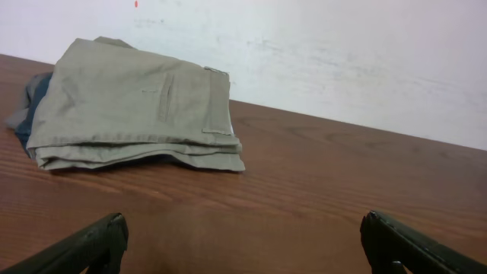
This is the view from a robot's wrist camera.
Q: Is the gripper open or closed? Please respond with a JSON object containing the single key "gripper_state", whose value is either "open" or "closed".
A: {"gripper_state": "open"}
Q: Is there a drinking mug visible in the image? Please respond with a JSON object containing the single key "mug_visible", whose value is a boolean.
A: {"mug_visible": false}
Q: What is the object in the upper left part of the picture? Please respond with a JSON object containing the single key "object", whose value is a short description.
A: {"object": "folded grey-green cloth item"}
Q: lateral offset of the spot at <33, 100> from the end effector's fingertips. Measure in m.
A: 0.291m left
